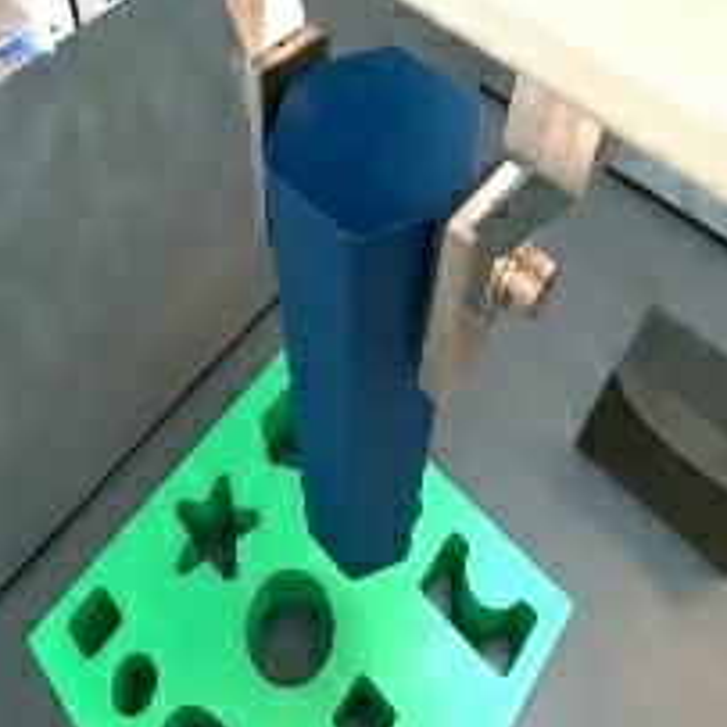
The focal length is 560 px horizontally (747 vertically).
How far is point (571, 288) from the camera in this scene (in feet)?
1.675

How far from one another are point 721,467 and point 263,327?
1.197 ft

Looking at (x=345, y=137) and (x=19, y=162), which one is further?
(x=19, y=162)

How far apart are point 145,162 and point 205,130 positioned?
54mm

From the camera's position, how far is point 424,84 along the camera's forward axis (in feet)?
0.472

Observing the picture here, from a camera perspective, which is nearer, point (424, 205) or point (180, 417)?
point (424, 205)

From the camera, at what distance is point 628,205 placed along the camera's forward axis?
0.559 metres

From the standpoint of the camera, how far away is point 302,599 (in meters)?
0.366

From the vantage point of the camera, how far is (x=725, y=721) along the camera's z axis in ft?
1.162

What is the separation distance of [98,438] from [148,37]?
228 millimetres

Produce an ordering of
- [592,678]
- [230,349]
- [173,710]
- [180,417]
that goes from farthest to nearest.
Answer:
[230,349], [180,417], [592,678], [173,710]

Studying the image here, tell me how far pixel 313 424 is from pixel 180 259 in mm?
293

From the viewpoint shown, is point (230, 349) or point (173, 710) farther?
point (230, 349)

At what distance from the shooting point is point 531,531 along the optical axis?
0.406 meters

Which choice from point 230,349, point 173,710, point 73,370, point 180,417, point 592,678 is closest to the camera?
point 173,710

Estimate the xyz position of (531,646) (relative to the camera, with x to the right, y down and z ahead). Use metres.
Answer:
(0.096, 0.122, 0.322)

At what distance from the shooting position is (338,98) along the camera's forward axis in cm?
14.0

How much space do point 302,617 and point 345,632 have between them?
2.23 inches

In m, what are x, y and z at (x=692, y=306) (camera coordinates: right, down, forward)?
(0.284, -0.037, 0.504)

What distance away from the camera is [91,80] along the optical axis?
0.392m

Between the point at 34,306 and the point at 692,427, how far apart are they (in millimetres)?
490

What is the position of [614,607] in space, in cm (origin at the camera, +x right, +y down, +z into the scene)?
(16.9, 12.4, 38.4)

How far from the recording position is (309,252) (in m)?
0.134
